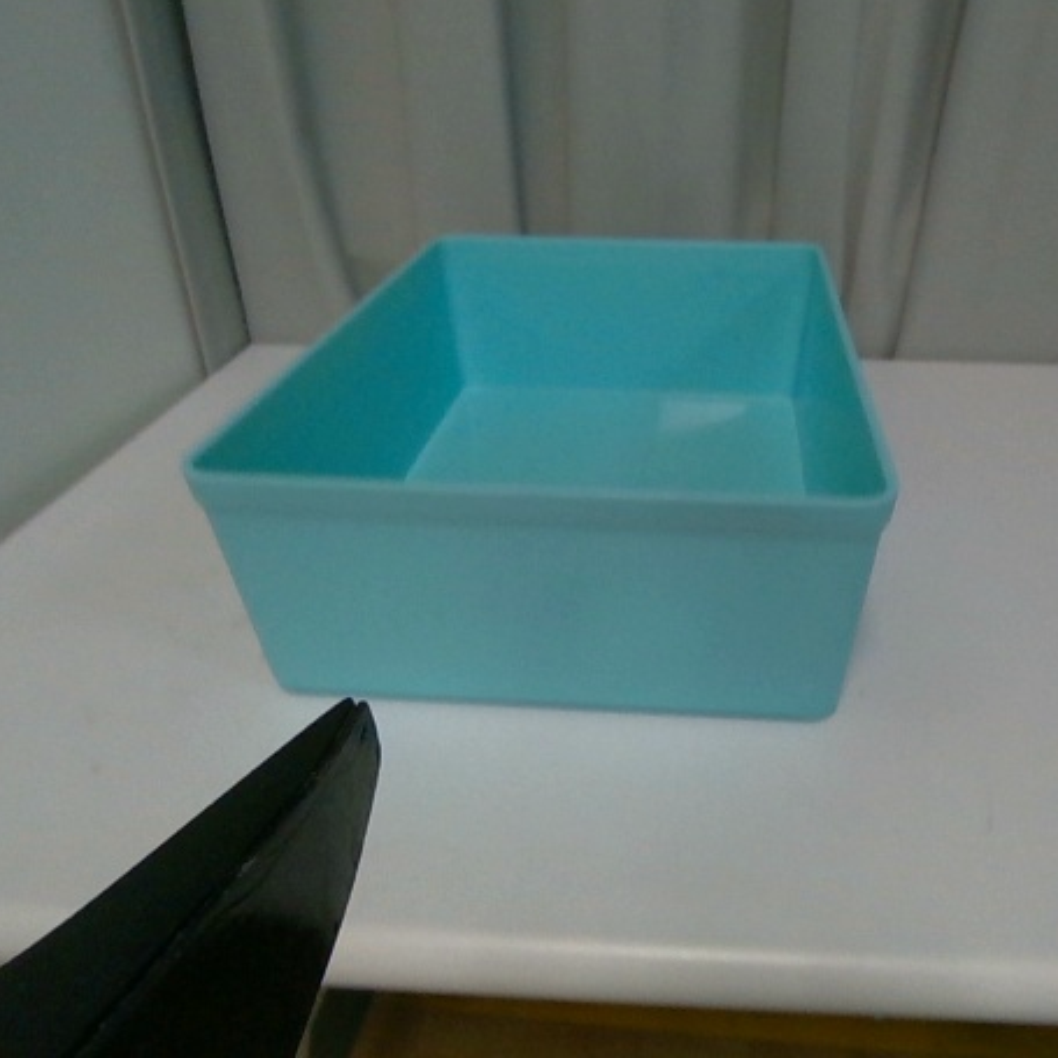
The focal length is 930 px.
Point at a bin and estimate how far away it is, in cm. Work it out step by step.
Pixel: (561, 582)
Edges: (199, 451), (896, 487)
Apparent size = √((896 − 199)² + (487 − 451)²) = 698 px
True size ≈ 24.8 cm
Distance from the camera = focal length × true size ÷ apparent size = 930 × 24.8 ÷ 698 = 33.0 cm
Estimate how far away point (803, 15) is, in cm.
54.2
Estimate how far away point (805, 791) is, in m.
0.352
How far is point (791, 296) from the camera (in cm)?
59.3
